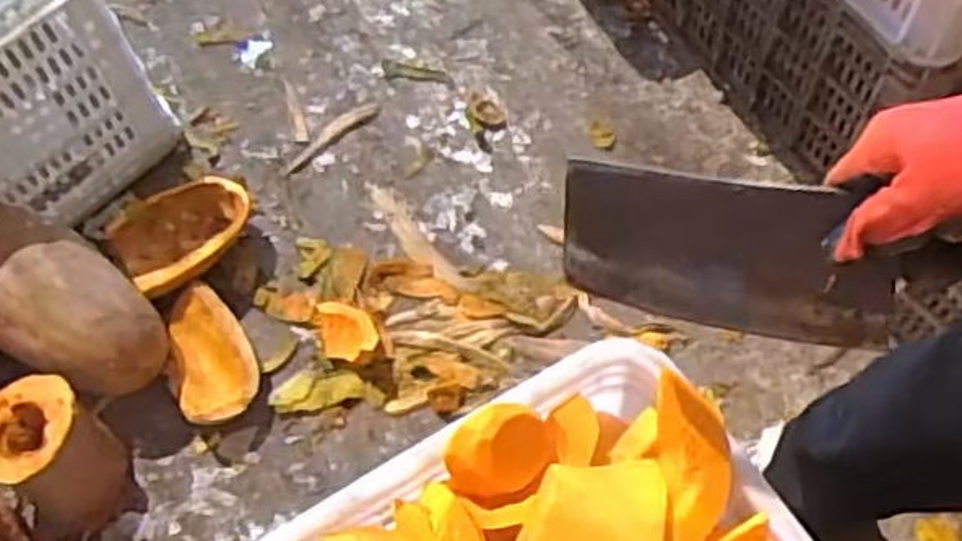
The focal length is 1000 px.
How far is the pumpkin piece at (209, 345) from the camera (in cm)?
118.1
